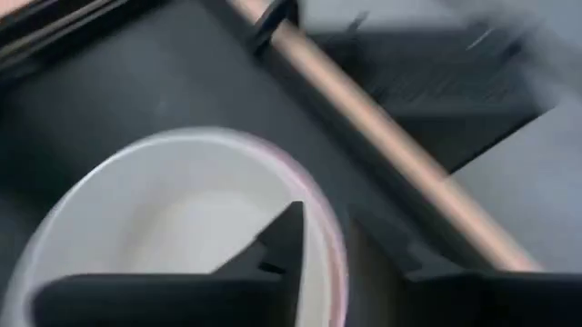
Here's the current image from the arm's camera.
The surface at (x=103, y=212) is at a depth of 17.9 centimeters.
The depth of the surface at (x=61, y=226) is 16.4 centimeters.
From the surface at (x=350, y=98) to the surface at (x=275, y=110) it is 7.8 centimeters.
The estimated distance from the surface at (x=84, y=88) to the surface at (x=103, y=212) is 23.8 centimeters.
